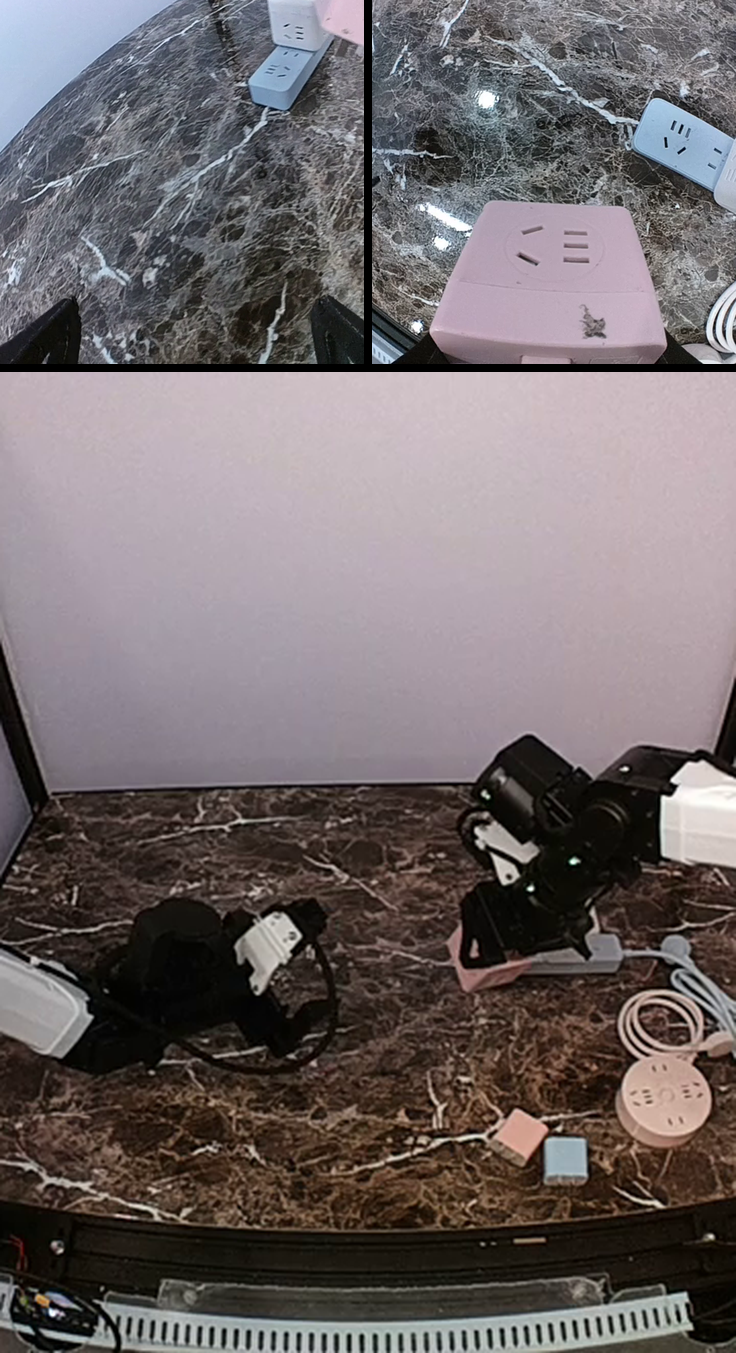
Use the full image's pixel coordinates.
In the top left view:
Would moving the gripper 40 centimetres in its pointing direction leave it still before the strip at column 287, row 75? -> no
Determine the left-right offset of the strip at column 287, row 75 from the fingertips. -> 0.088 metres right
